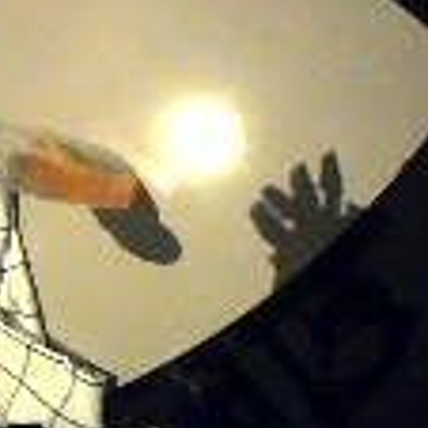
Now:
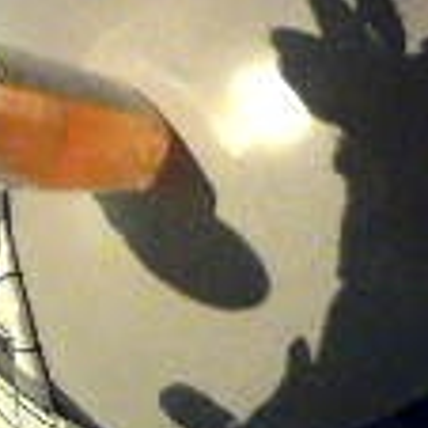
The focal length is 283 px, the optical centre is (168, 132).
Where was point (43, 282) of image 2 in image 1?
[49, 265]
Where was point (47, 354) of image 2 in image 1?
[46, 316]
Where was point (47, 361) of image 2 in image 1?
[45, 321]
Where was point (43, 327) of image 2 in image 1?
[43, 297]
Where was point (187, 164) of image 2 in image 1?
[145, 196]
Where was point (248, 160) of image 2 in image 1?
[173, 195]
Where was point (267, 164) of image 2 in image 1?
[181, 197]
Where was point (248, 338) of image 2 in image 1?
[173, 276]
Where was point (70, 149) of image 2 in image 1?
[107, 189]
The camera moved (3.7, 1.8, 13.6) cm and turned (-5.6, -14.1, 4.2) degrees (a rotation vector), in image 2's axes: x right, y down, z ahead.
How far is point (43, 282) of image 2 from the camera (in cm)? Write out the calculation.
Match in image 1: (49, 265)
Lens distortion: too large to triangulate
Depth ≈ 16.5 cm
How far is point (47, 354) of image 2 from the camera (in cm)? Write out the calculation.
Match in image 1: (46, 316)
Lens distortion: too large to triangulate
Depth ≈ 15.7 cm
